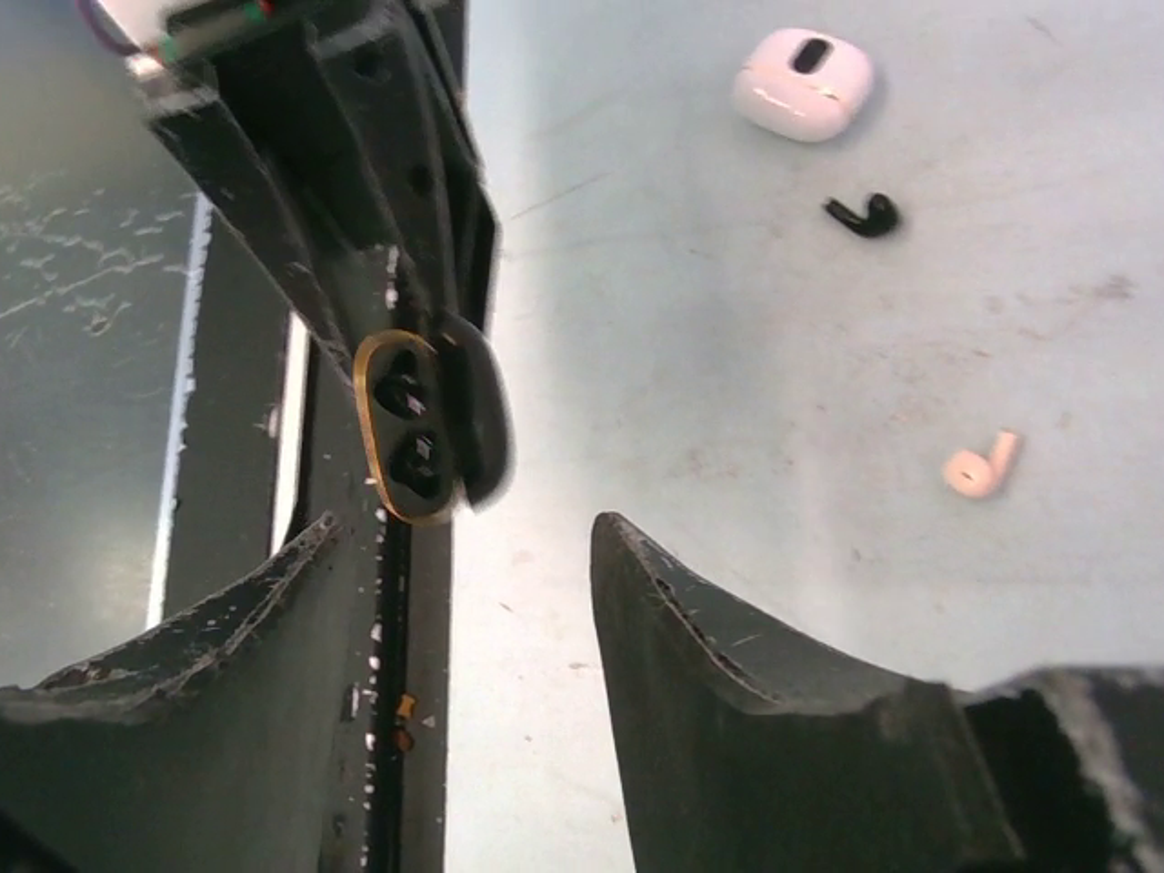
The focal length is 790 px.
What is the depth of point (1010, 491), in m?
0.289
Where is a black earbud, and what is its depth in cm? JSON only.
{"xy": [872, 226], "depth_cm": 32.5}
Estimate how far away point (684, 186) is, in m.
0.363
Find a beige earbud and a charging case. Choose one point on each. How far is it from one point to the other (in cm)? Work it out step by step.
Beige earbud: pixel (973, 473), depth ≈ 28.5 cm
Charging case: pixel (806, 73), depth ≈ 33.1 cm
Difference in the image plane ≈ 17.4 cm
Depth difference = 33.1 - 28.5 = 4.6 cm
Distance = sqrt(difference in the image plane^2 + depth difference^2) = sqrt(17.4^2 + 4.6^2) = 18.0 cm
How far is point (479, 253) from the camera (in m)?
0.259
